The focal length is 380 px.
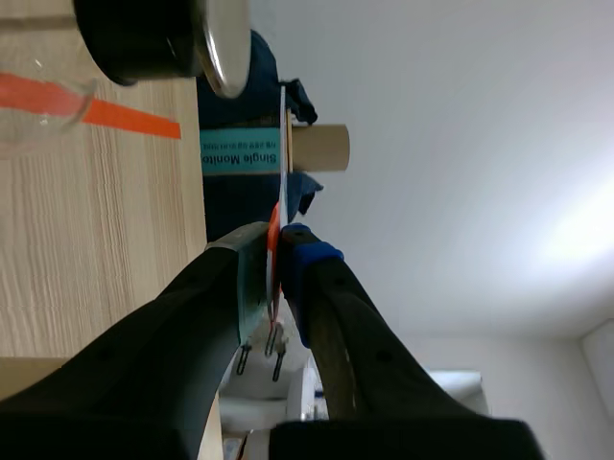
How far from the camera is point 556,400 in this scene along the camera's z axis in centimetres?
209.2

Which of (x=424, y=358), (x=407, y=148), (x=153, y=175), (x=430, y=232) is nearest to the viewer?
(x=153, y=175)

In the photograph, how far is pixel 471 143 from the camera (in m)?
1.132

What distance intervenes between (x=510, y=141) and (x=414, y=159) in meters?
0.283

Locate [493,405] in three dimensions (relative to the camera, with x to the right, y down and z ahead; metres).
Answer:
(1.040, 1.027, 2.133)

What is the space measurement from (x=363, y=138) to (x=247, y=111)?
2.142ft

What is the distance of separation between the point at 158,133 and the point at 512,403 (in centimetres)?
243.7

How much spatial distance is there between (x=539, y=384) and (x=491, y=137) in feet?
5.761

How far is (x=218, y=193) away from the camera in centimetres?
55.5

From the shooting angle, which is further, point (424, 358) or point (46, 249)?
point (424, 358)

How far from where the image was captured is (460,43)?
90.2 centimetres

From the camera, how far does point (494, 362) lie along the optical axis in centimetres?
224.9

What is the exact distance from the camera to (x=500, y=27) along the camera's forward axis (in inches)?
34.07

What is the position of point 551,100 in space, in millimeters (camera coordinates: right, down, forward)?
(643, -346, 999)

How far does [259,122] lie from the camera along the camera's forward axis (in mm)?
570

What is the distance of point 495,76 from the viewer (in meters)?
0.960

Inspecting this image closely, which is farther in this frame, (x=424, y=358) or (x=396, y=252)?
(x=424, y=358)
